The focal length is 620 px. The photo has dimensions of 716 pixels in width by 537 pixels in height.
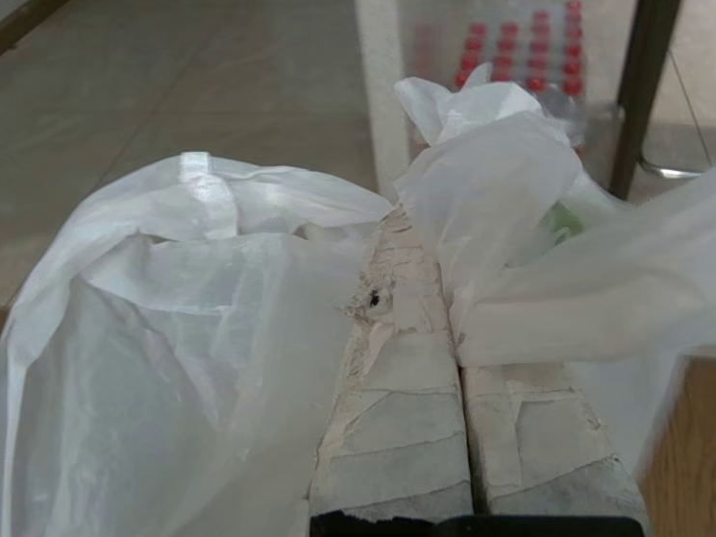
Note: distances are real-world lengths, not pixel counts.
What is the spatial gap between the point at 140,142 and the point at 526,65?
842mm

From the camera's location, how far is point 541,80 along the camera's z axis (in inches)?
41.06

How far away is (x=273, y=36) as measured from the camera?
170.5cm

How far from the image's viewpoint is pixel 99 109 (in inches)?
59.69

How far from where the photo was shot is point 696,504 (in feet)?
2.367

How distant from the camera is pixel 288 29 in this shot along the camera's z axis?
67.99 inches

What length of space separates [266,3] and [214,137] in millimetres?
716

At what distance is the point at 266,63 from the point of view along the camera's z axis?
159.8 centimetres

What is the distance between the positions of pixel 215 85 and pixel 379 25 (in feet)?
3.333

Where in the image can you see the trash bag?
[155,343]

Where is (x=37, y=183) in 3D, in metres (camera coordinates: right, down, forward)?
(-0.667, -0.176, 1.315)

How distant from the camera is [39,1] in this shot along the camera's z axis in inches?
75.88

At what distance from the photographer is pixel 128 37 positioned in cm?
179.4

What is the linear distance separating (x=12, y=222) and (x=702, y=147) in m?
1.358

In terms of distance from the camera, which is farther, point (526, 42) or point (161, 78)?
point (161, 78)

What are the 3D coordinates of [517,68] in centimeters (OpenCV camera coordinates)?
(28.0, -35.2, 107.6)
